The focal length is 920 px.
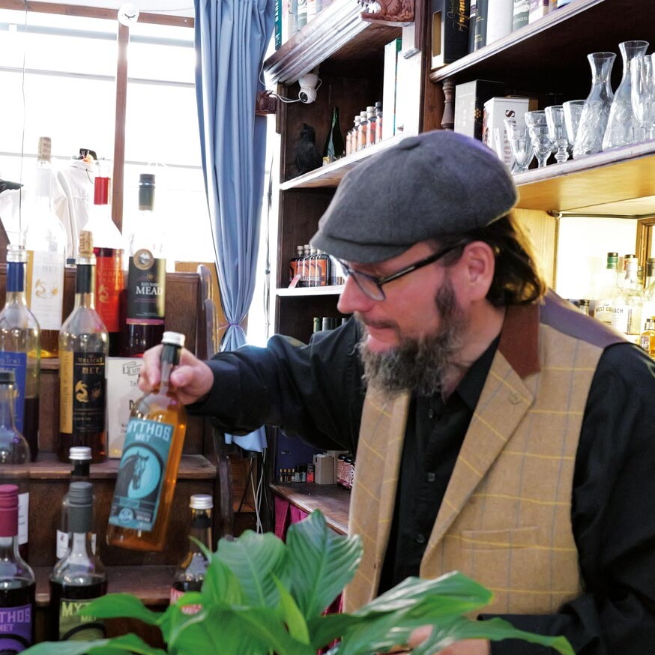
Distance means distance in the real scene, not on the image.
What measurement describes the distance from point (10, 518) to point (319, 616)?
70 centimetres

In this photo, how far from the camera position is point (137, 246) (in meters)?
1.56

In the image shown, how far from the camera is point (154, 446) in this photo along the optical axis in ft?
4.19

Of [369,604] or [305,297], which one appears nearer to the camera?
[369,604]

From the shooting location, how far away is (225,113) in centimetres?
488

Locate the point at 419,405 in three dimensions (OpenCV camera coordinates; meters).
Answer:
(0.15, 0.13, 1.48)

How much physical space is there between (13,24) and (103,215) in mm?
4305

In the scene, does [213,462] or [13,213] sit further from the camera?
[13,213]

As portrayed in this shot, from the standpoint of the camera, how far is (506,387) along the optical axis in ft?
4.28

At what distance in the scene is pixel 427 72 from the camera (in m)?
2.73

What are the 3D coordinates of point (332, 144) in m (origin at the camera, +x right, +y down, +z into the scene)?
(0.02, -0.81, 4.11)

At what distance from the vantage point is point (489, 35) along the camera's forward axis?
242 centimetres

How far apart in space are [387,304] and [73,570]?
2.00 ft

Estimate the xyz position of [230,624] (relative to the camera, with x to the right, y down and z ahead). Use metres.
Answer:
(-0.06, 0.19, 0.57)

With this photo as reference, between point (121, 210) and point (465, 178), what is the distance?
4.51 metres

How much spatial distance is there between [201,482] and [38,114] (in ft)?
14.6

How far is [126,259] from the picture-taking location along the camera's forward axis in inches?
73.0

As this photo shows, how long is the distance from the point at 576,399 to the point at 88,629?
0.78 m

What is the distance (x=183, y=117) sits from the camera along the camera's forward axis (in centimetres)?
574

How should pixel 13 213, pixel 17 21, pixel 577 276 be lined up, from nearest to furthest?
pixel 577 276 → pixel 13 213 → pixel 17 21

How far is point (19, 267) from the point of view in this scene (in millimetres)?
1465

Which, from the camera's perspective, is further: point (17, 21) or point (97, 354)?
point (17, 21)

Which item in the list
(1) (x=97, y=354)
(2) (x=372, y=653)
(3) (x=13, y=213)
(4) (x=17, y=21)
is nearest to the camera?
(2) (x=372, y=653)
